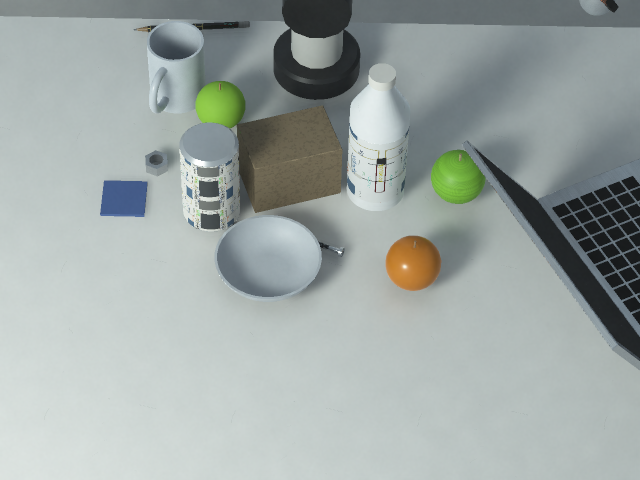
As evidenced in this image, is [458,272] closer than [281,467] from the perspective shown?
No

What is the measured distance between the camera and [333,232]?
2.24 meters

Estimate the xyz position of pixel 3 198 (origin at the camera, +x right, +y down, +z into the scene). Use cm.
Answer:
(-36.9, -4.8, 226.5)

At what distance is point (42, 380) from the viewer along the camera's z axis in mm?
2105

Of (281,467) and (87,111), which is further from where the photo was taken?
(87,111)

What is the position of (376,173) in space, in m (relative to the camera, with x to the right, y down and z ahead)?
(0.064, -0.076, 2.211)

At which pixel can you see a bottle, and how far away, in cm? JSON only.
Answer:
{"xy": [378, 142], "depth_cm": 217.0}

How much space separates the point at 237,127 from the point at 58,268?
261 millimetres

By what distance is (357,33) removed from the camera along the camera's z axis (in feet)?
8.02

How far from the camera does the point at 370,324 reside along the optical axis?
7.087 ft

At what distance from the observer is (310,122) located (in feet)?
7.36

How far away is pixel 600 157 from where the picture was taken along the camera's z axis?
2321mm

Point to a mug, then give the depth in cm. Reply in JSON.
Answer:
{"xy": [175, 67], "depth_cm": 229.2}

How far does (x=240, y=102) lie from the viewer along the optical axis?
230.9cm

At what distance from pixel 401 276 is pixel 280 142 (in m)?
0.21

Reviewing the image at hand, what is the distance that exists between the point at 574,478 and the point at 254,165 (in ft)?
1.65

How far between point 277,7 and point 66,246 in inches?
49.35

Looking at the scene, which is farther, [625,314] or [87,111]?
[87,111]

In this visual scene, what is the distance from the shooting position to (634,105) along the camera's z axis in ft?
7.79
